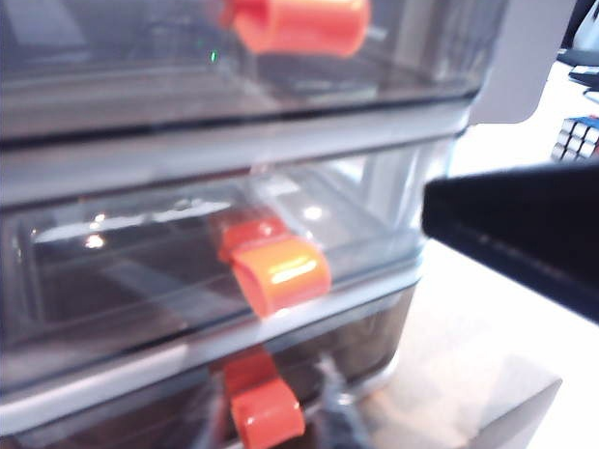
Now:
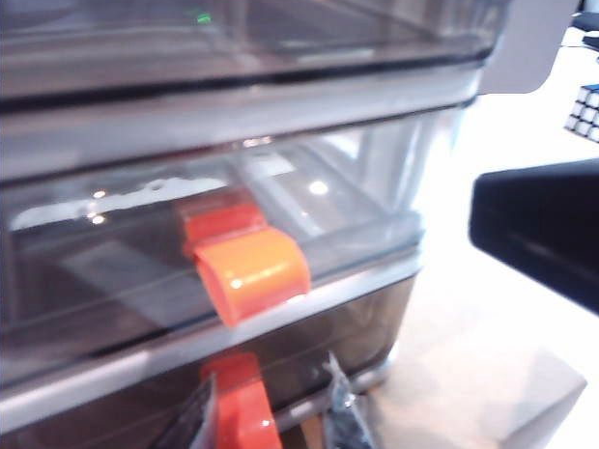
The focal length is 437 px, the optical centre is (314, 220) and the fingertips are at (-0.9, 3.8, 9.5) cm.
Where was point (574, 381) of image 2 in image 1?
[549, 380]
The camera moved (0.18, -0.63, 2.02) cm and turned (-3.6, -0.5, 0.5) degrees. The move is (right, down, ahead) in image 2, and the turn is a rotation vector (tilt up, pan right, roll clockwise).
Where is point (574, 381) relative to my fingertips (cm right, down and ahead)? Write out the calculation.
Same point in image 1: (549, 380)
Lens distortion: small
Without the rotation = (549, 380) rotated by (3.6, 0.5, -0.5) degrees = (550, 348)
Parallax in y = 348 - 381 = -33 px
Pixels from centre = 348 - 220 = 128 px
Depth = (focal length × move down - pixels from centre × move ahead) / parallax = (437 × (-0.63) - 128 × 2.02) / (-33) = (-275.31 - 258.56) / (-33) = -533.87 / (-33) = 16.2 cm
Right of the camera = (x - centre x) × depth / focal length = (574 - 314) × 16.2 / 437 = 9.6 cm
Down from the camera = (y - centre y) × depth / focal length = (381 - 220) × 16.2 / 437 = 6.0 cm
From the fingertips = (right, down, depth) - fingertips = (9.6, 6.0, 16.2) - (-0.9, 3.8, 9.5) = (10.5, 2.2, 6.7) cm
Would the fingertips close on that exact spot? no
